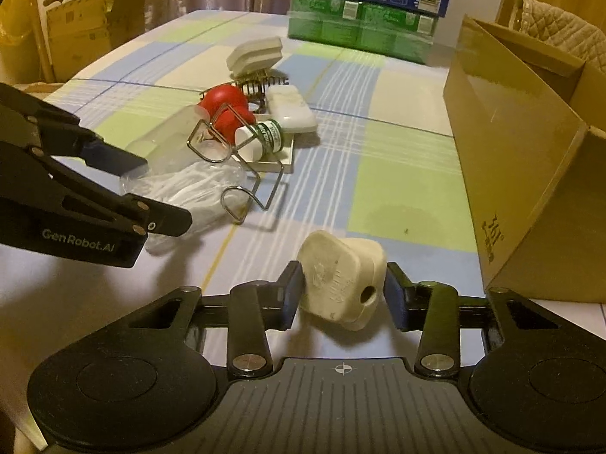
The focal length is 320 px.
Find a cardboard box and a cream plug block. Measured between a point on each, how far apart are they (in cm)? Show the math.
Cardboard box: pixel (576, 187), depth ≈ 13.2 cm
Cream plug block: pixel (344, 272), depth ≈ 12.0 cm
Gap in the image plane ≈ 12.2 cm
Depth gap = 13.2 - 12.0 = 1.2 cm
Straight-line distance = sqrt(gap in the image plane^2 + depth gap^2) = sqrt(12.2^2 + 1.2^2) = 12.3 cm
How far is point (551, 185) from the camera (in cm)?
13.9
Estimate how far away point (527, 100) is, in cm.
17.3
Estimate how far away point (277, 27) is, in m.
0.60
